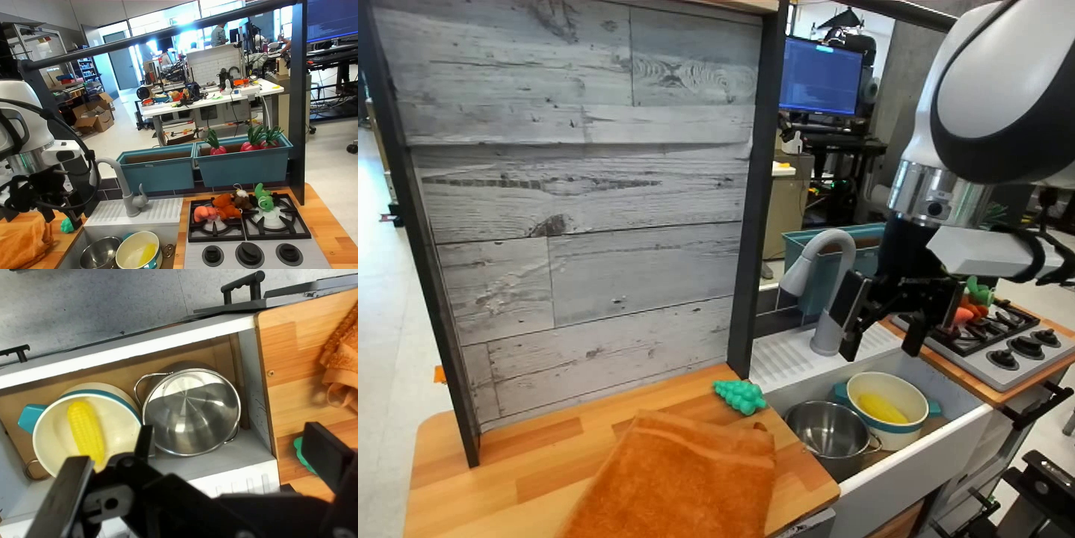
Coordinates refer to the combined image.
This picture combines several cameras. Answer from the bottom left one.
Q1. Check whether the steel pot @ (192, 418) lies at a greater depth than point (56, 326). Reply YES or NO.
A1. NO

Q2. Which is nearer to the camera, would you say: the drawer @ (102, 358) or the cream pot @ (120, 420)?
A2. drawer

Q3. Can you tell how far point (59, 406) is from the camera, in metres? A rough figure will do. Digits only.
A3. 0.33

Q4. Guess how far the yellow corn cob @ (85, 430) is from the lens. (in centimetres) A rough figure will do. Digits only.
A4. 35

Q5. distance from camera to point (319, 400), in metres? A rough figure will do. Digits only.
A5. 0.29

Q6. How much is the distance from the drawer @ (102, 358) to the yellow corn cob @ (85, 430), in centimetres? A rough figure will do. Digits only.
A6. 11

